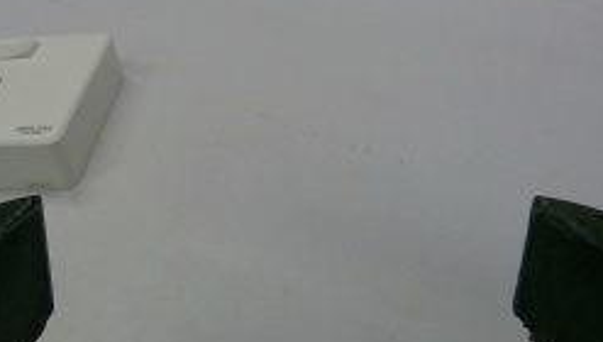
Which one's further back, the spot at pixel (230, 262) or the spot at pixel (489, 89)? Return JSON.

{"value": "spot at pixel (489, 89)"}

Estimate depth: the spot at pixel (67, 335). In inches, please. Return JSON.

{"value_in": 6.0}

the camera and the spot at pixel (123, 98) more than 15 inches apart? Return JSON.

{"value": false}

